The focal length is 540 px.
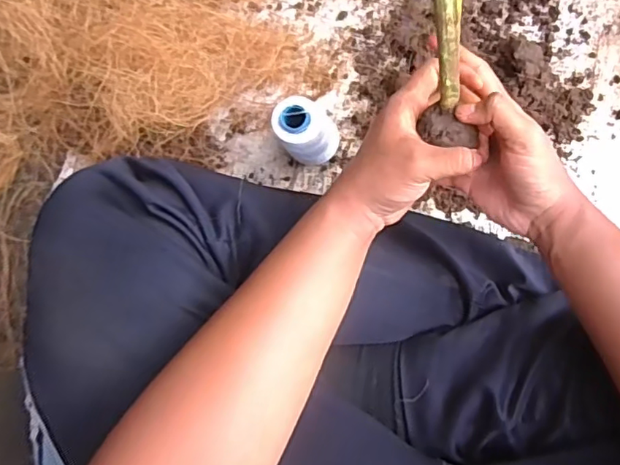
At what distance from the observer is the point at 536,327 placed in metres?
0.452

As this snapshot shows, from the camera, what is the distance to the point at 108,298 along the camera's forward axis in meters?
0.450

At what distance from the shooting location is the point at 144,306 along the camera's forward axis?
456mm

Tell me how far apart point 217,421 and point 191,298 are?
104 millimetres

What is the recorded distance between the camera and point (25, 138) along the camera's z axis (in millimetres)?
627

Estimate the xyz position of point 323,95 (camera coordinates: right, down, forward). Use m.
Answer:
(0.018, -0.154, 0.599)

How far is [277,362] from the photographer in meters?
0.408

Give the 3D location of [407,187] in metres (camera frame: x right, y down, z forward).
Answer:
(0.075, -0.035, 0.401)

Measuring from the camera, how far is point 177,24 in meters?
0.572

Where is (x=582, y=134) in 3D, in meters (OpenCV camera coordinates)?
(0.305, -0.107, 0.552)

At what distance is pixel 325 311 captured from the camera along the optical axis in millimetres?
428

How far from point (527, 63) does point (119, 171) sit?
403mm

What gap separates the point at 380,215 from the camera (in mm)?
431

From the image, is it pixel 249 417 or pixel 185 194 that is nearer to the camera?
pixel 249 417

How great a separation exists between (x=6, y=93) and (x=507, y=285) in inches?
20.79

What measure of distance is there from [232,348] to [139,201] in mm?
140

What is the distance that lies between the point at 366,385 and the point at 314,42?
366 millimetres

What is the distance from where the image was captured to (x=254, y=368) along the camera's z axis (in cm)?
40.6

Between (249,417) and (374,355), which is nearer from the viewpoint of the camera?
(249,417)
